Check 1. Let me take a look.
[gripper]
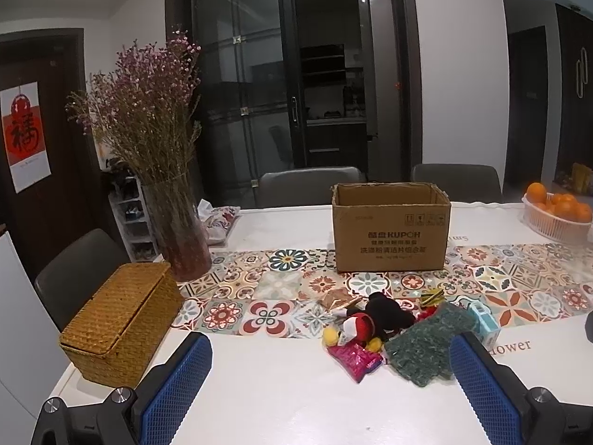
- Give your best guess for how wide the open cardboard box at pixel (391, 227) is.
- 23.4 cm
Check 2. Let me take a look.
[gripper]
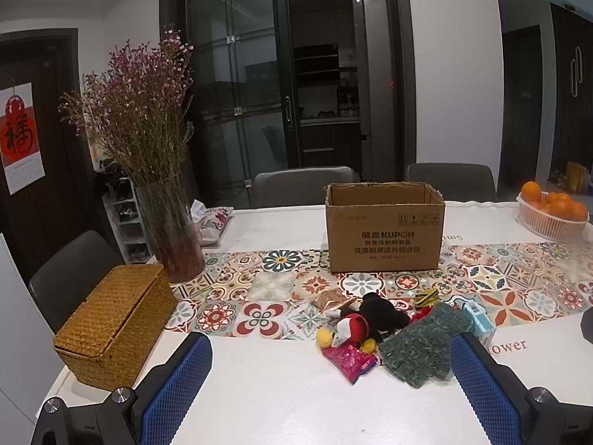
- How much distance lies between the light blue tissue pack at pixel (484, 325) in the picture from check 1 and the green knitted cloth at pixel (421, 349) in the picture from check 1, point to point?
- 10.9 cm
